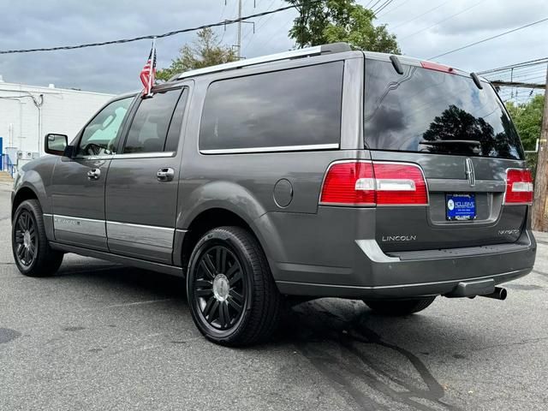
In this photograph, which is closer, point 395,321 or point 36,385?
point 36,385

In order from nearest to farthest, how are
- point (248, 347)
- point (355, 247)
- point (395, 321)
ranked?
point (355, 247), point (248, 347), point (395, 321)

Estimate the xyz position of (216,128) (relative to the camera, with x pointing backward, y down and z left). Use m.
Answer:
(-4.15, -0.57, 0.43)

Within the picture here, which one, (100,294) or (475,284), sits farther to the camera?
(100,294)

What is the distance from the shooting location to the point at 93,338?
4.02 meters

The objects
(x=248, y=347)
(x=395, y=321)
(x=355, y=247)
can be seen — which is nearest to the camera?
(x=355, y=247)

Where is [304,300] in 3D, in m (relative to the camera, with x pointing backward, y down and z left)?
(-3.83, 0.66, -0.21)

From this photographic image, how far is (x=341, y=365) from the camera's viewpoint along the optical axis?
3625 mm

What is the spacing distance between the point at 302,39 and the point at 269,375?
78.9 ft

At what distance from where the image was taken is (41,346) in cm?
383

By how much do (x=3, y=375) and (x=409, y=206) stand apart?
8.57 ft

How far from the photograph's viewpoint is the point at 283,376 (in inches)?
134

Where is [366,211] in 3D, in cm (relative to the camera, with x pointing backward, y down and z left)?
(-312, 3, -52)

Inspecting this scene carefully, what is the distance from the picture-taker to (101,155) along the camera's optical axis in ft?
17.1

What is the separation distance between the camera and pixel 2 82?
130ft

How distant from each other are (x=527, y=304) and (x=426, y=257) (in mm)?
2976

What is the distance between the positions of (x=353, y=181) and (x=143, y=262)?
2.23 m

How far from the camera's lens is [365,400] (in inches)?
121

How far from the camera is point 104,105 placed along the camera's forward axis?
552 centimetres

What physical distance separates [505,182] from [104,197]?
3.33 m

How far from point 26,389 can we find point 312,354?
1800 mm

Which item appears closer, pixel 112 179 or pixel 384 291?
pixel 384 291

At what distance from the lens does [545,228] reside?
14680 mm
